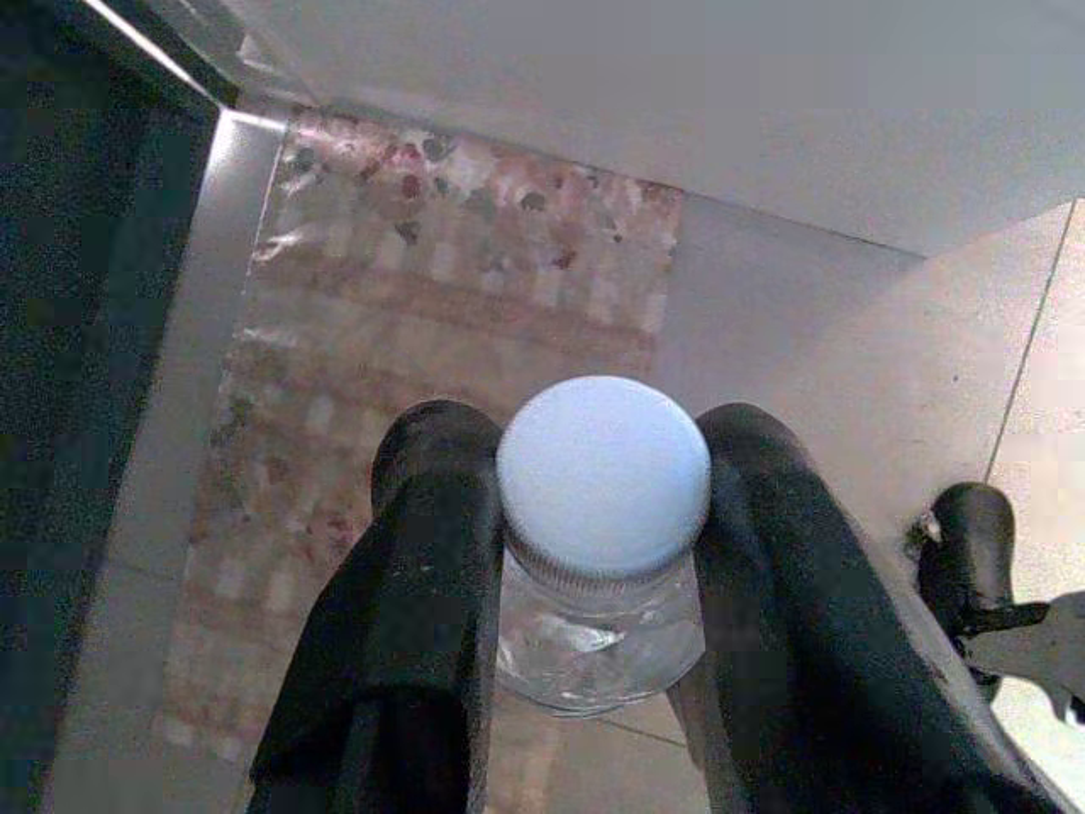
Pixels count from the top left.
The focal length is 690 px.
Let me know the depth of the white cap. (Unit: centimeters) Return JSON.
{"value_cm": 8.3}
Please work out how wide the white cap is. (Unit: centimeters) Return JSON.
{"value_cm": 2.5}
